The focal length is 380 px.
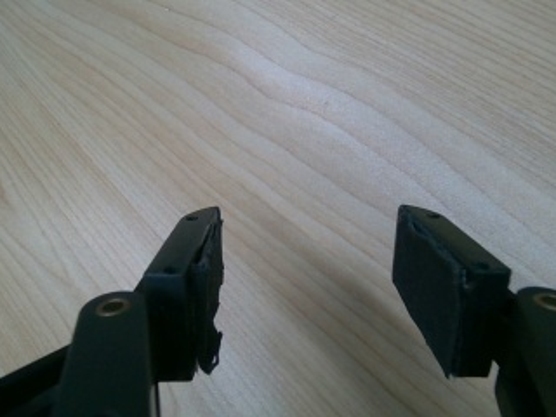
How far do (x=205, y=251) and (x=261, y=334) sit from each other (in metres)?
0.060

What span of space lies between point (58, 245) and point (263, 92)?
4.05 inches

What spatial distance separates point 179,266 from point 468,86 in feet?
0.418

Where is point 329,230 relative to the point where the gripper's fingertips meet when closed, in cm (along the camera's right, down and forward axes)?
(1.0, 0.1, 2.2)

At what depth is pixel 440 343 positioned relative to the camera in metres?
0.077

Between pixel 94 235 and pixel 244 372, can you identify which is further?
pixel 94 235

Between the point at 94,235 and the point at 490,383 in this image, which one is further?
the point at 94,235

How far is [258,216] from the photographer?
0.460 feet

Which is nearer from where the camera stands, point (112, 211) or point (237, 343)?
point (237, 343)

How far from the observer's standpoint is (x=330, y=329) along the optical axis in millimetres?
125

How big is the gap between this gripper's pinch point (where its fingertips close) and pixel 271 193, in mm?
34

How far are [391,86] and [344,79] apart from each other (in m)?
0.018

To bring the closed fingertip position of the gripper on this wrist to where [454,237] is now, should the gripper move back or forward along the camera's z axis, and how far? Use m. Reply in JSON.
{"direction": "back", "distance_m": 0.034}

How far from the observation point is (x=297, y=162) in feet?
0.472

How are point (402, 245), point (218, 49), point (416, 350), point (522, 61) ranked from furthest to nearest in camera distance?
point (218, 49), point (522, 61), point (416, 350), point (402, 245)

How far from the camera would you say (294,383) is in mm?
122

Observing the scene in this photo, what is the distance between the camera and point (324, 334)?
12.5cm

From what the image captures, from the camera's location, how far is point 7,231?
156 millimetres

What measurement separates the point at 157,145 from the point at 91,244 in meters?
0.047

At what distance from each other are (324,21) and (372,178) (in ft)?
0.241

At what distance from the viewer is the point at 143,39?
174 millimetres

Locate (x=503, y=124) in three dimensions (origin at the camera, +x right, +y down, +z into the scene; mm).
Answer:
(81, -30, 135)

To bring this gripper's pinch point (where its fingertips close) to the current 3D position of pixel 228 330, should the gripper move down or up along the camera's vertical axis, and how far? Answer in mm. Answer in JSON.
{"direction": "down", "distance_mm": 36}

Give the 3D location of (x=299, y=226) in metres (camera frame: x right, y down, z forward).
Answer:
(0.008, 0.007, 0.137)

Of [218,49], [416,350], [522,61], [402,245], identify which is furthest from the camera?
[218,49]

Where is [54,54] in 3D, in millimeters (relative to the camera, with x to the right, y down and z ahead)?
(-107, -74, 180)

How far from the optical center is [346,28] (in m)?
0.157
